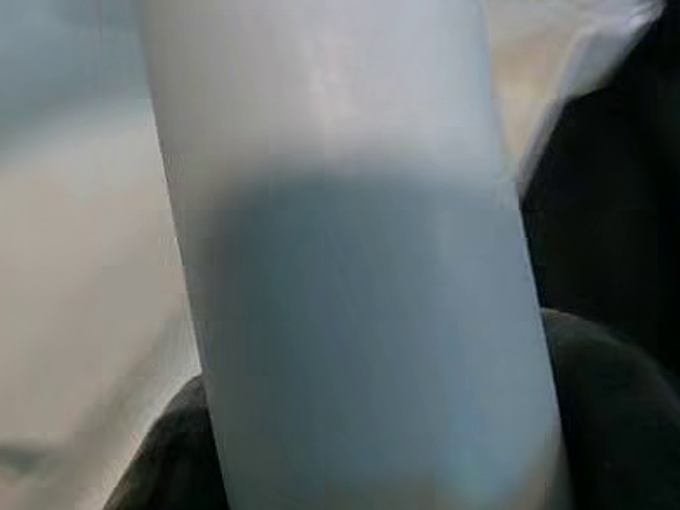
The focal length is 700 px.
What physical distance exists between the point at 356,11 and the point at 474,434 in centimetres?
3.9

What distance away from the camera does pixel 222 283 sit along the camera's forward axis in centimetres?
6.4

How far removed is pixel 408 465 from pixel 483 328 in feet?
0.04

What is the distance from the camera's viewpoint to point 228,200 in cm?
6.4

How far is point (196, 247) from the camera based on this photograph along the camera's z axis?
6.7 centimetres

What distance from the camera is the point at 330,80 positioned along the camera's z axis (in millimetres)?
62

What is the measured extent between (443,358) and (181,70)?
0.118 feet

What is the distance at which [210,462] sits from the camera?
6.9 cm

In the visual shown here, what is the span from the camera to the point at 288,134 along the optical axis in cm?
6.2

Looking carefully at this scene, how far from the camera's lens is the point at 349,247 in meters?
0.06

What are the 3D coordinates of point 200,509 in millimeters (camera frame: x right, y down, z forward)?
(-13, 23, 63)

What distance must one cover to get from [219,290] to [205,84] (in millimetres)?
19

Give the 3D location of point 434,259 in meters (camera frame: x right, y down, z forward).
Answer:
(0.008, 0.000, 0.062)

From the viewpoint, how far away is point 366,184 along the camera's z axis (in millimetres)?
61

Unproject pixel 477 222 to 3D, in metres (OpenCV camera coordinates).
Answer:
(0.013, -0.003, 0.065)

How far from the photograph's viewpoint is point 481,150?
6.8 cm

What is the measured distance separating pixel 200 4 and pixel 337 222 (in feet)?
0.08
